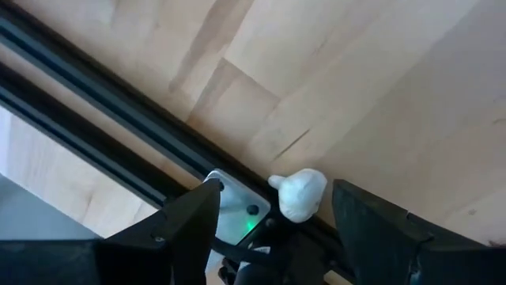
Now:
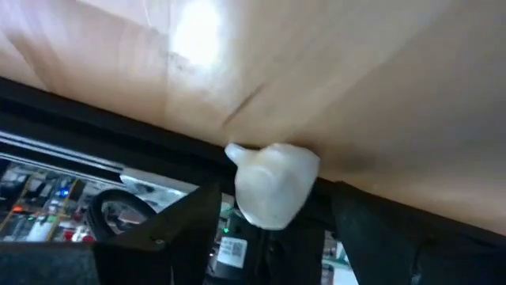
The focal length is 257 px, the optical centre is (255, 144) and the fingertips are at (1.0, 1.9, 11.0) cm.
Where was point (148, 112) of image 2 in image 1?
[235, 149]
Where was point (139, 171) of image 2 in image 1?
[223, 171]
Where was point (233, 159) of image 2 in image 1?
[274, 185]
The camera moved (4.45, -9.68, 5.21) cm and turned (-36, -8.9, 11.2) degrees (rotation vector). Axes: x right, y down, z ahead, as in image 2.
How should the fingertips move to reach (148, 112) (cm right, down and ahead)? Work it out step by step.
Same point in image 1: (235, 149)
Lens distortion: small
With the camera's turn undone = (235, 149) rotated by (36, 8.9, -11.2) degrees = (259, -34)
Disparity in y = -34 − 112 = -146 px
Pixels from centre = -34 − 144 = -178 px
Depth = (focal length × move down − pixels from centre × move ahead) ÷ disparity = (257 × (-9.68) − (-178) × 5.21) ÷ (-146) = (-2487.76 − (-927.38)) ÷ (-146) = -1560.38 ÷ (-146) = 10.7 cm
Right of the camera = (x − centre x) × depth ÷ focal length = (148 − 255) × 10.7 ÷ 257 = -4.5 cm
Down from the camera = (y − centre y) × depth ÷ focal length = (112 − 144) × 10.7 ÷ 257 = -1.3 cm
Offset = (right, down, depth) − fingertips = (-4.5, -1.3, 10.7) − (1.0, 1.9, 11.0) = (-5.5, -3.2, -0.3) cm
Would closing now pinch that exact spot? no
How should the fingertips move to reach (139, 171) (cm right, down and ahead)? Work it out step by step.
Same point in image 1: (223, 171)
Lens distortion: small
With the camera's turn undone = (223, 171) rotated by (36, 8.9, -11.2) degrees = (251, 0)
Disparity in y = 0 − 171 = -171 px
Pixels from centre = 0 − 144 = -144 px
Depth = (focal length × move down − pixels from centre × move ahead) ÷ disparity = (257 × (-9.68) − (-144) × 5.21) ÷ (-171) = (-2487.76 − (-750.24)) ÷ (-171) = -1737.52 ÷ (-171) = 10.2 cm
Right of the camera = (x − centre x) × depth ÷ focal length = (139 − 255) × 10.2 ÷ 257 = -4.6 cm
Down from the camera = (y − centre y) × depth ÷ focal length = (171 − 144) × 10.2 ÷ 257 = 1.1 cm
Offset = (right, down, depth) − fingertips = (-4.6, 1.1, 10.2) − (1.0, 1.9, 11.0) = (-5.6, -0.8, -0.8) cm
Would closing now pinch that exact spot? no
